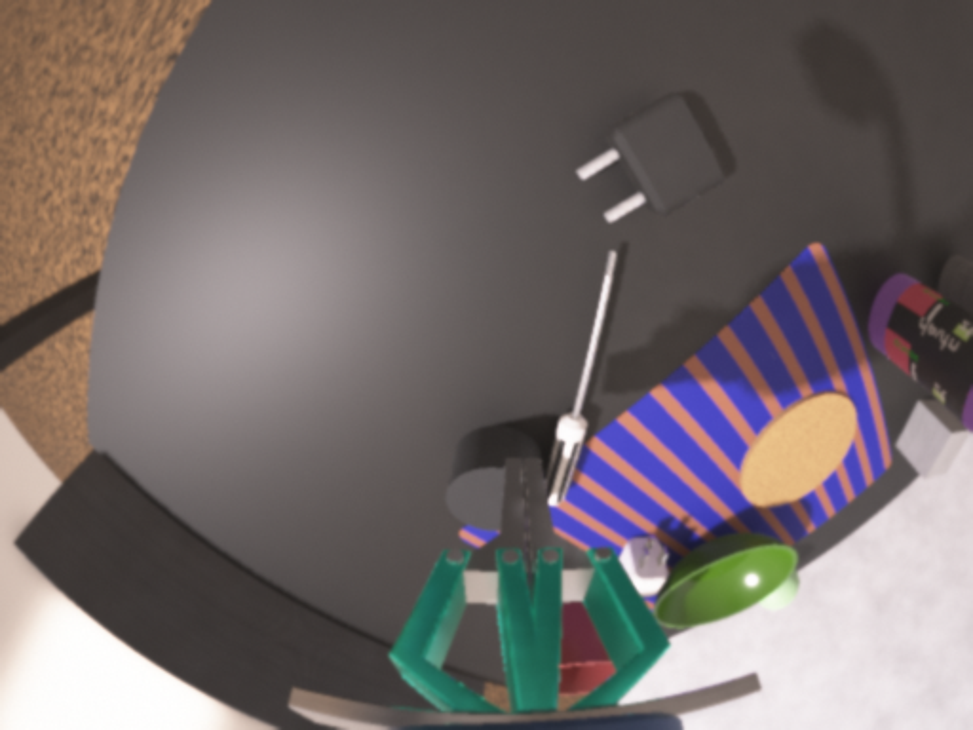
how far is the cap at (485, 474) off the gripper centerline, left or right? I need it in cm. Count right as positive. -1.4
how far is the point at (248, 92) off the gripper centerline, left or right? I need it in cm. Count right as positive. -11.8
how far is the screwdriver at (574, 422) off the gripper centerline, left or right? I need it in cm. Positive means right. +2.7
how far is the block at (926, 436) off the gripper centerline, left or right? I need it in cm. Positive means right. +30.6
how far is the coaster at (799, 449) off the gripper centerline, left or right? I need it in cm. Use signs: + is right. +17.9
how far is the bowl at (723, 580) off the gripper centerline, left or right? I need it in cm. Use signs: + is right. +18.2
